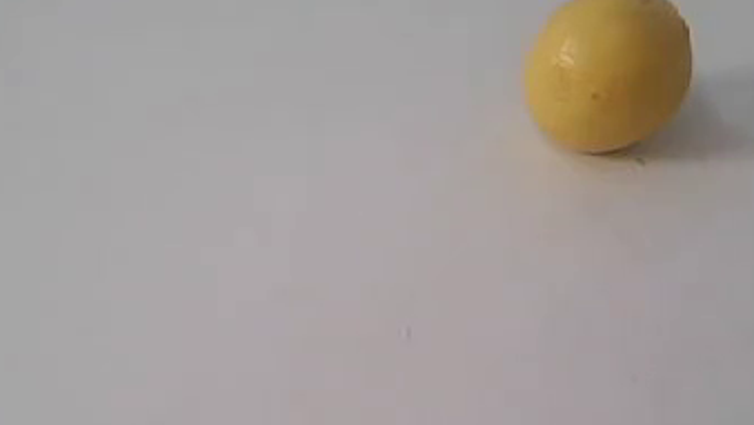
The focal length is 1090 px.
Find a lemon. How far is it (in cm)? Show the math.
Location: (610, 56)
Edge pixels: (529, 108), (688, 29)
Size in the image = √((688 - 529)² + (108 - 29)²) = 178 px
Actual size ≈ 6.1 cm
Depth = focal length × actual size / size in the image = 1090 × 6.1 / 178 = 37.4 cm
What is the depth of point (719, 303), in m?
0.34
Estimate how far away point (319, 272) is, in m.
0.37
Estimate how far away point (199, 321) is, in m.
0.36
